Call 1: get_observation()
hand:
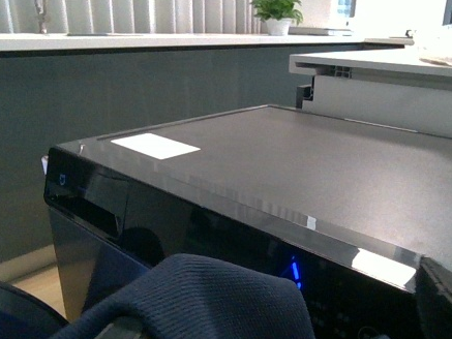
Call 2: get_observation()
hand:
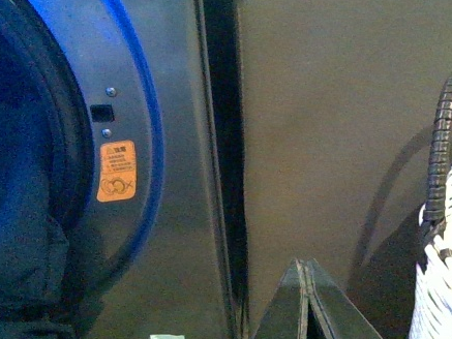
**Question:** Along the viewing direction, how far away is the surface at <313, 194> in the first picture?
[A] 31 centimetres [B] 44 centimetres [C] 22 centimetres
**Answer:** B

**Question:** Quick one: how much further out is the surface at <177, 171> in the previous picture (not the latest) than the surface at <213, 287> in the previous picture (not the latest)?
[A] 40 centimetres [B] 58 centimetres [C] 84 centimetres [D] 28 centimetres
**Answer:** A

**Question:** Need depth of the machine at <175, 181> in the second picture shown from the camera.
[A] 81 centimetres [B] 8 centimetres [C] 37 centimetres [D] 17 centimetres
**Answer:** C

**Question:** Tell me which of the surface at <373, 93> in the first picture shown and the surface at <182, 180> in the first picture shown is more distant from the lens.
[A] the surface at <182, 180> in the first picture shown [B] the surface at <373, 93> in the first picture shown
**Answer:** B

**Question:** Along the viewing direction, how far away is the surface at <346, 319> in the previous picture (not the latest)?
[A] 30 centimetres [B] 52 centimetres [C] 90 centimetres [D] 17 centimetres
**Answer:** A

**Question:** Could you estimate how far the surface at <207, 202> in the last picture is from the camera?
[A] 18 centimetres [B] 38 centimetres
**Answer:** B

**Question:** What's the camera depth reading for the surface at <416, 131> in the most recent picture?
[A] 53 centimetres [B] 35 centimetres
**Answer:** B

